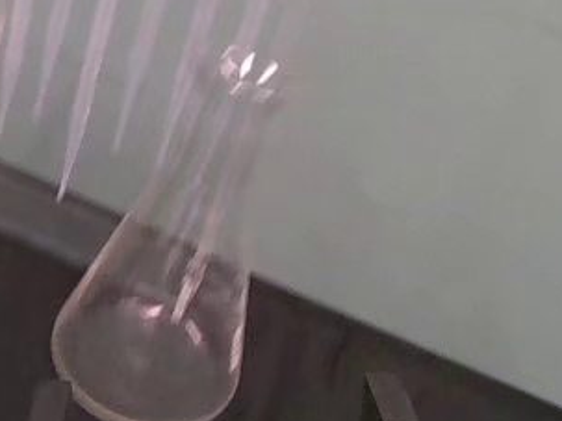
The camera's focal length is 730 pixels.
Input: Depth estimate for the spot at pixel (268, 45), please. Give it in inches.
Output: Maybe 12.7 in.
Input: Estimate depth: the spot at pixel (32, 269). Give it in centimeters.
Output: Somewhere near 35.9 cm.
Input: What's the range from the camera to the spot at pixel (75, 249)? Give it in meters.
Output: Estimated at 0.380 m.
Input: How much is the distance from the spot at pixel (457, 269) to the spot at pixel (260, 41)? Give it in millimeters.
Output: That's roughly 418 mm.
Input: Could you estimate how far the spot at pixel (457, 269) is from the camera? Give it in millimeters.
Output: 687 mm from the camera.
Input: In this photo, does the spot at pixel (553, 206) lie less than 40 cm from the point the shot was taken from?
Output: Nope
